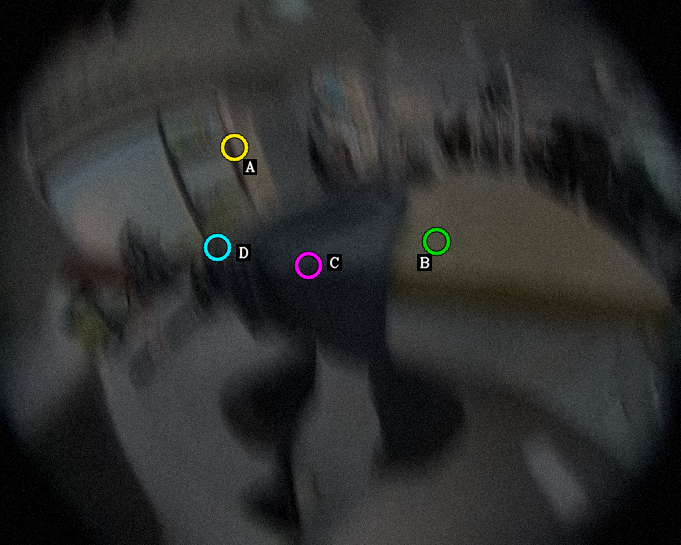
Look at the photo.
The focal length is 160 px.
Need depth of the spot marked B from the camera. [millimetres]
Around 104 mm.
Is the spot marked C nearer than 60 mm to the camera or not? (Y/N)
N
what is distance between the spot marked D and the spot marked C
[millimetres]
It's about 271 mm.
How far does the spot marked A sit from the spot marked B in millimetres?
It's about 3019 mm.
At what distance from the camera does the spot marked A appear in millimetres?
Looks like 1778 mm.
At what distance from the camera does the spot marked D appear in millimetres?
Depth: 270 mm.
